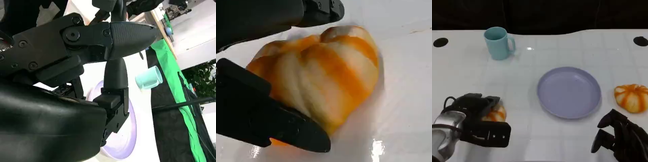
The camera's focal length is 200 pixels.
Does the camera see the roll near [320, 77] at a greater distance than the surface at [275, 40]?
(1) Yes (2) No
(2)

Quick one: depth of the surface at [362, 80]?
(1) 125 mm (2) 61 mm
(1)

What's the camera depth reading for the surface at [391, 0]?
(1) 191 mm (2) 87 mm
(1)

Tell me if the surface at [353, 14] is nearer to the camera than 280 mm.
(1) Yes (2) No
(1)

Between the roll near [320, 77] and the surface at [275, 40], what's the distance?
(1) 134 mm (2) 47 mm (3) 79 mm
(1)

